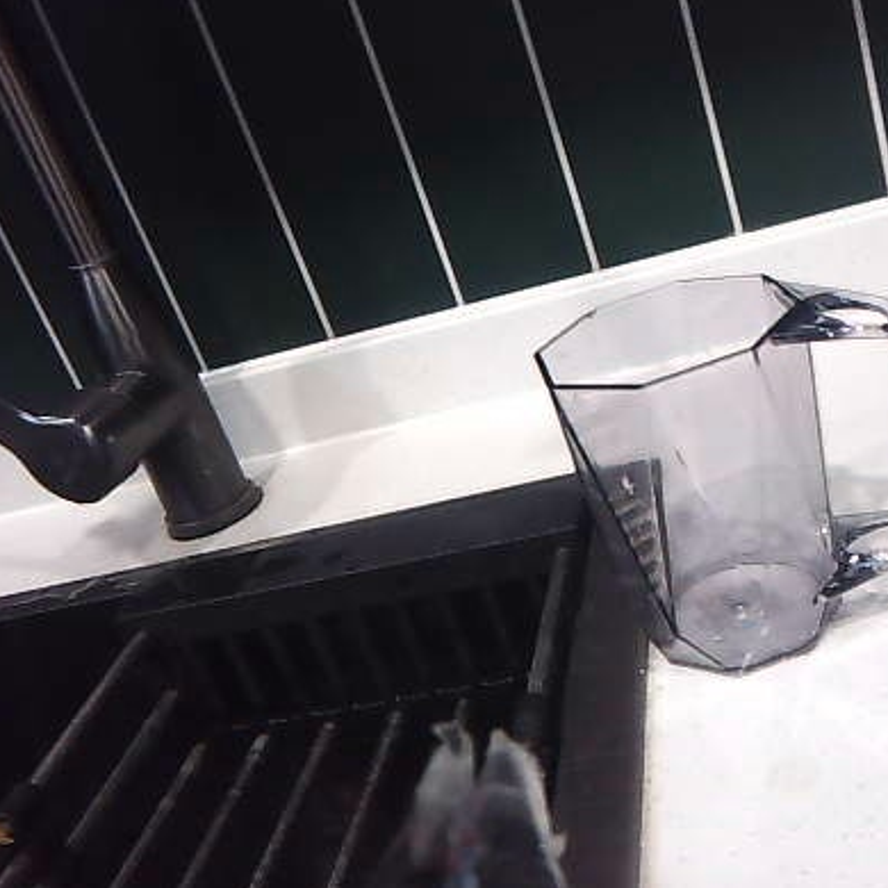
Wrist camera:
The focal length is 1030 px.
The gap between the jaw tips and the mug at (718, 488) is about 7.6 inches.
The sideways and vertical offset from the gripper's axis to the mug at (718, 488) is 1.8 inches to the right and 3.7 inches down.
